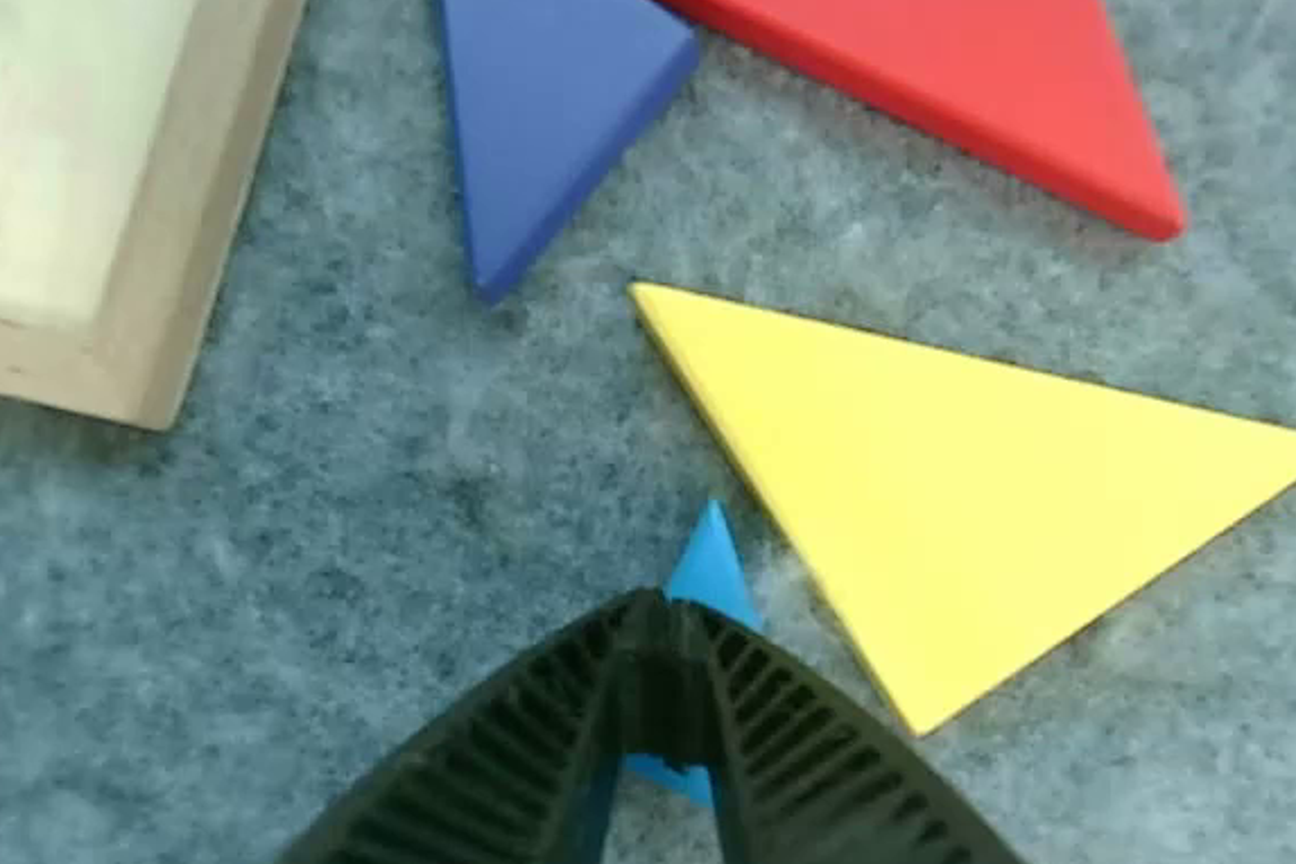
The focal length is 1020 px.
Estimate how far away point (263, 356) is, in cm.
13.8
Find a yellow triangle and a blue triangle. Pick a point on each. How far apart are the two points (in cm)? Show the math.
Yellow triangle: pixel (971, 505), depth ≈ 13.1 cm
Blue triangle: pixel (564, 59), depth ≈ 13.6 cm
Gap in the image plane ≈ 7.9 cm
Depth gap = 13.6 - 13.1 = 0.5 cm
Straight-line distance = sqrt(gap in the image plane^2 + depth gap^2) = sqrt(7.9^2 + 0.5^2) = 7.9 cm
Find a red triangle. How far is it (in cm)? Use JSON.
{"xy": [942, 3], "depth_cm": 14.1}
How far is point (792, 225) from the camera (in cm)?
14.3
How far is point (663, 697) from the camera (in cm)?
11.3
